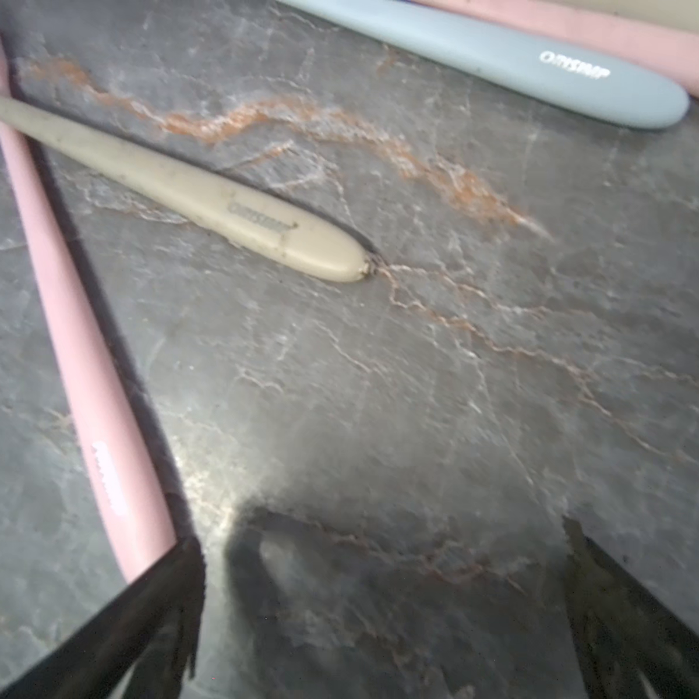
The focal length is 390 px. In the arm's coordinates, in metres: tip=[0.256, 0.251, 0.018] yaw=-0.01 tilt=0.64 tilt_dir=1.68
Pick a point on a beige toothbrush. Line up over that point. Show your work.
Beige toothbrush: at (259, 222)
Spot straight below the gripper: (385, 553)
Error right in the picture ≈ -0.035 m
Error up in the picture ≈ 0.083 m
Picture right, in the arm's axes = (cos(yaw), sin(yaw)) = (cos(-0.01), sin(-0.01)) = (1.000, -0.010)
Picture up, in the arm's axes = (-sin(yaw), cos(yaw)) = (0.010, 1.000)
Move = error right × picture right + error up × picture up = -0.035 × (1.000, -0.010) + 0.083 × (0.010, 1.000) = (-0.034, 0.083) m
New position = tip + move = (0.256, 0.251) + (-0.034, 0.083) = (0.222, 0.334) m
Length of the move = √((-0.034)² + 0.083²) = 0.090 m
Lined up before moving (within 0.02 m)? 0.090 ≥ 0.02, so no
